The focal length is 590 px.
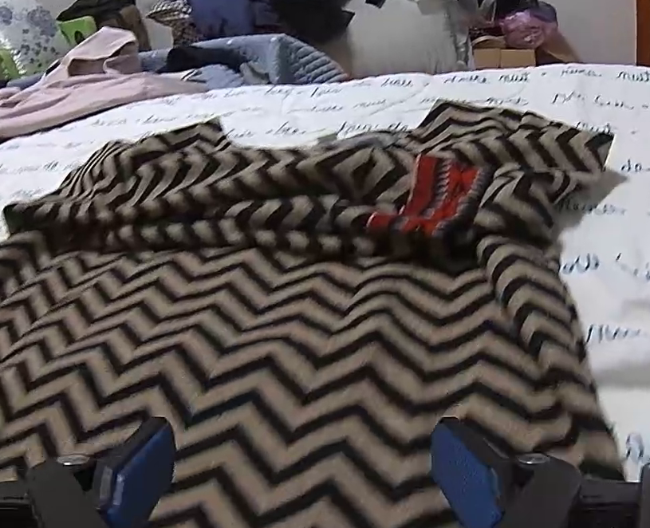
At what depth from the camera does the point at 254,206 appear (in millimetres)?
362

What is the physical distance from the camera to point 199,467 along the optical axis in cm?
21.8

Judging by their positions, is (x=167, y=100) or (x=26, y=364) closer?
(x=26, y=364)

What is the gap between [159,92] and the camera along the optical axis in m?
0.791

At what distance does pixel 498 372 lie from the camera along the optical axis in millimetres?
232

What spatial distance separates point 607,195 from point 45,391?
333 millimetres

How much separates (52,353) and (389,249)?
19.3 cm

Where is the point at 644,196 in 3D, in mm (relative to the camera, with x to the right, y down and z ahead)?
(189, -42, 316)

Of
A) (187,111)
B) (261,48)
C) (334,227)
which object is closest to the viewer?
(334,227)

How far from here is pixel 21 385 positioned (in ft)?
0.896

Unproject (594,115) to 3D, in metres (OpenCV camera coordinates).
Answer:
(0.209, -0.117, 0.419)

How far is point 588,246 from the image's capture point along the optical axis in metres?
0.295

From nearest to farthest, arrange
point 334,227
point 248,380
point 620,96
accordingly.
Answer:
point 248,380, point 334,227, point 620,96

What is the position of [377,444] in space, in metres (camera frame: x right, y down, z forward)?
(0.020, 0.067, 0.214)

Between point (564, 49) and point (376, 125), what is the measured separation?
6.144ft

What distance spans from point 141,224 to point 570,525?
35.6cm

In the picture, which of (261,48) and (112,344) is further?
(261,48)

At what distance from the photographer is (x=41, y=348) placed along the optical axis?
303mm

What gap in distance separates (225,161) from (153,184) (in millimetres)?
56

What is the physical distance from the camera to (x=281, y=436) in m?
0.227

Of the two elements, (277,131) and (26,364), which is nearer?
(26,364)

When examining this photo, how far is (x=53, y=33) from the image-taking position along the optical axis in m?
2.259

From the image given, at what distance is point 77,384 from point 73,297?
0.293ft
